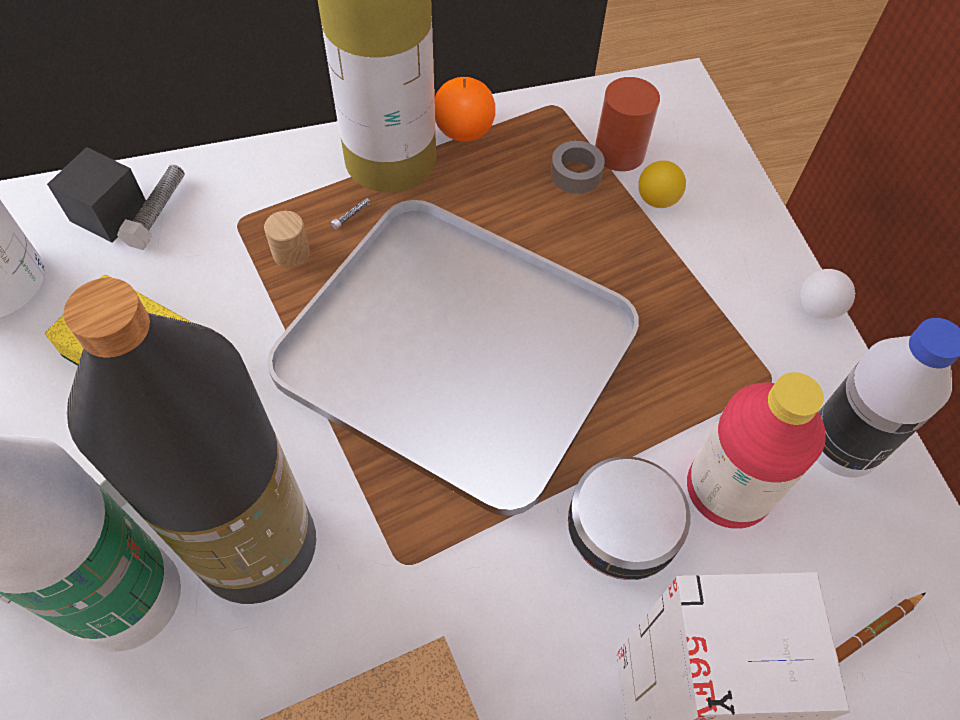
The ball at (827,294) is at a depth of 699 millimetres.
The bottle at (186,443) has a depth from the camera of 396 millimetres.
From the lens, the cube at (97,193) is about 721 millimetres away.
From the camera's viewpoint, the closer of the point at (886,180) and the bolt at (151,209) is the bolt at (151,209).
